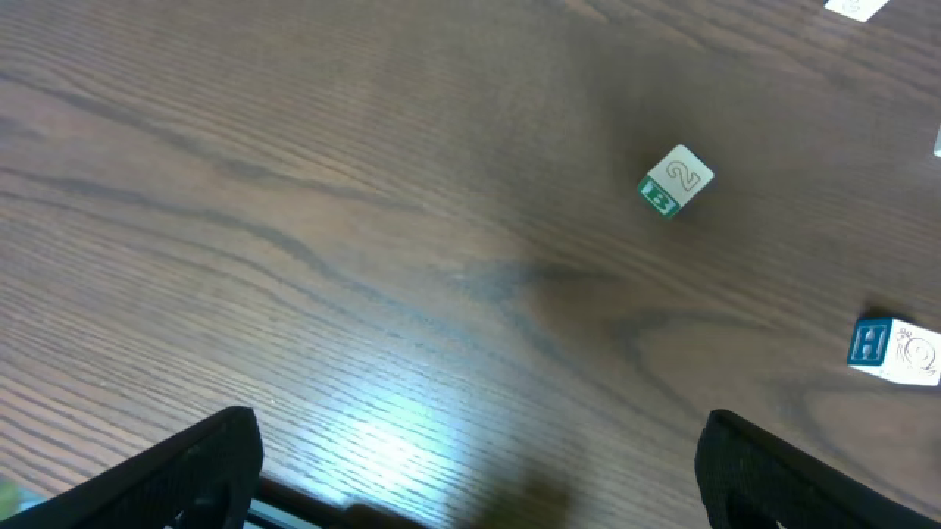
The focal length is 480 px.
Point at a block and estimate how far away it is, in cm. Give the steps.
Pixel: (893, 347)
Endpoints: (888, 380), (907, 324)
Apparent size = √((907 - 888)² + (380 - 324)²) = 59 px
Actual size ≈ 3.4 cm
Depth = focal length × actual size / apparent size = 480 × 3.4 / 59 = 27.7 cm
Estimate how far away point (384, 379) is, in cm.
31.4
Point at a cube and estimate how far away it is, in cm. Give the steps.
Pixel: (681, 175)
Endpoints: (658, 165), (690, 197)
Apparent size = √((690 - 658)² + (197 - 165)²) = 45 px
Actual size ≈ 2.8 cm
Depth = focal length × actual size / apparent size = 480 × 2.8 / 45 = 29.9 cm
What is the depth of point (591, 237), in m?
0.323
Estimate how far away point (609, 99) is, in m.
0.339
